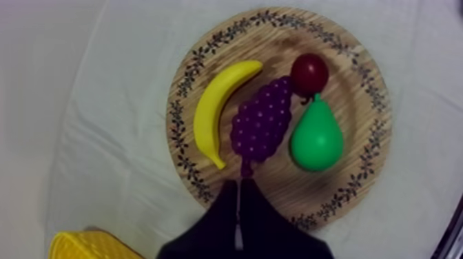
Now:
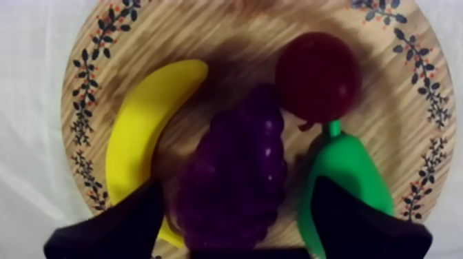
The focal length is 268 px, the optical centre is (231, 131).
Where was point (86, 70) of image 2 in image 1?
[199, 57]
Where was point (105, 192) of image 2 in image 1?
[183, 128]
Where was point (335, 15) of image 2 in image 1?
[323, 51]
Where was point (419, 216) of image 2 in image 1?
[372, 171]
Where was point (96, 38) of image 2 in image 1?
[209, 43]
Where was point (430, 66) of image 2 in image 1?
[371, 78]
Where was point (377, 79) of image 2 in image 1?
[342, 83]
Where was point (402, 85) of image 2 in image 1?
[355, 87]
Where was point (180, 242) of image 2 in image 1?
[221, 164]
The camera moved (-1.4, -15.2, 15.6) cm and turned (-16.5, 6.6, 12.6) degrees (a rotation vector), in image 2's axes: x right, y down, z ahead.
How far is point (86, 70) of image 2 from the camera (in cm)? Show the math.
In image 1: (199, 57)
Lens distortion: too large to triangulate
Depth by eye: about 18.0 cm
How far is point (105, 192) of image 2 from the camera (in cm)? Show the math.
In image 1: (183, 128)
Lens distortion: too large to triangulate
Depth by eye: about 21.8 cm
